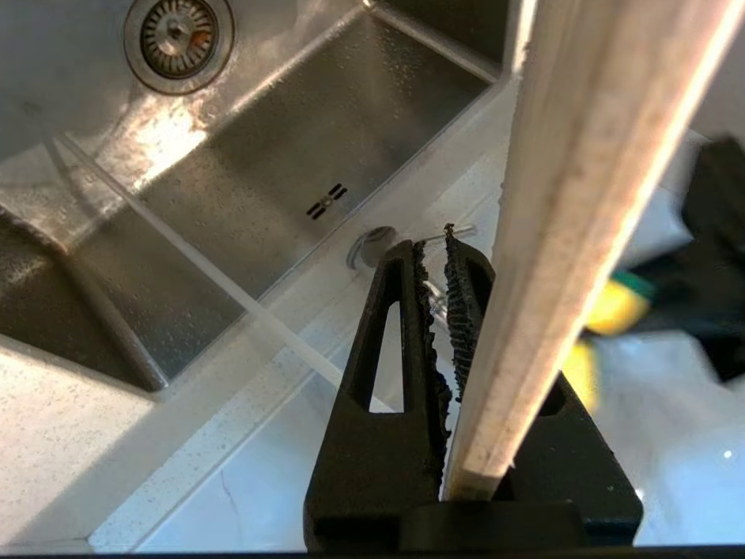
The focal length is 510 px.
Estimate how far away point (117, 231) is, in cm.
55.1
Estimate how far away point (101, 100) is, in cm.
47.7
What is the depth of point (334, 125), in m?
0.58
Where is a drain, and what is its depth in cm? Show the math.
Location: (179, 22)
Opposite edges: (125, 41), (232, 41)
Size in the image = 232 - 125 = 107 px
Real size ~ 10.9 cm
Distance = focal length * real size / size in the image = 510 * 10.9 / 107 = 52.0 cm
